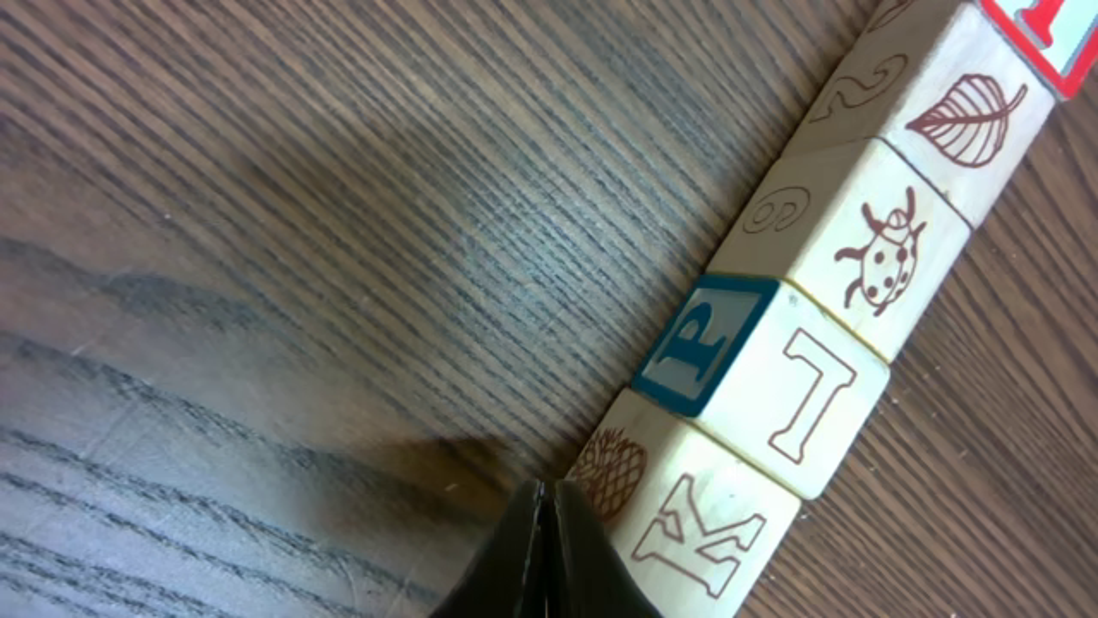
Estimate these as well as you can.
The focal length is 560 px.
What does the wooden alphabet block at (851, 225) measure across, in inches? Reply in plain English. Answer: The width of the wooden alphabet block at (851, 225) is 1.5in.
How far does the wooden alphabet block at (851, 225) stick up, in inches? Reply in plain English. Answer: The wooden alphabet block at (851, 225) stands 1.2in high.
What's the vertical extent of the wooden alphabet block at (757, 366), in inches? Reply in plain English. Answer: The wooden alphabet block at (757, 366) stands 1.2in high.
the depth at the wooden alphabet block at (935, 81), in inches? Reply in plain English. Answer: The distance from the camera to the wooden alphabet block at (935, 81) is 3.9in.
